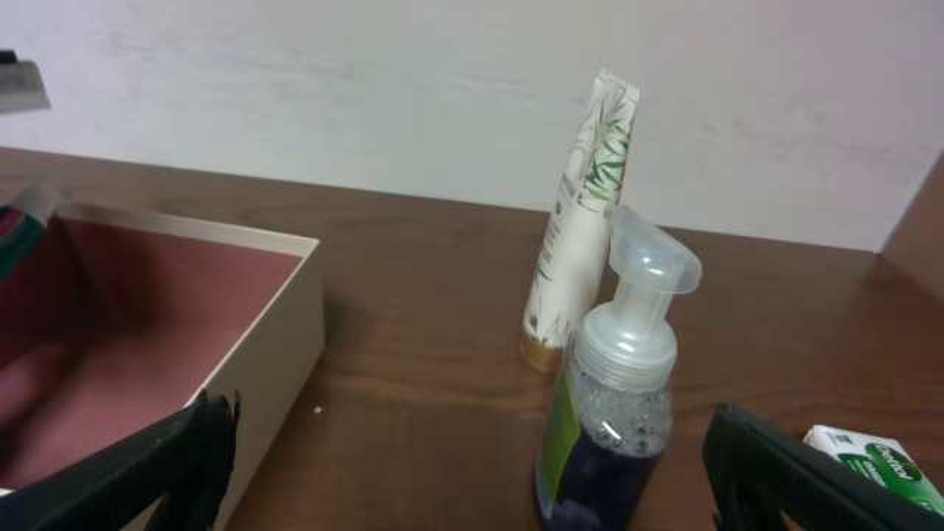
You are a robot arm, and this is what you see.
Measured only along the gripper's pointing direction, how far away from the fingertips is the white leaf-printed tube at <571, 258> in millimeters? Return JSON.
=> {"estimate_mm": 210}
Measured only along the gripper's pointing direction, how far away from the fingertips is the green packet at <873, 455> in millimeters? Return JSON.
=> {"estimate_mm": 141}
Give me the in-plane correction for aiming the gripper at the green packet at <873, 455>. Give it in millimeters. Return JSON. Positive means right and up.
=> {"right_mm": 242, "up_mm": -151}
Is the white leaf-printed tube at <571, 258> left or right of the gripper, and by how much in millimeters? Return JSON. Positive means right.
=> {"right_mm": 65}
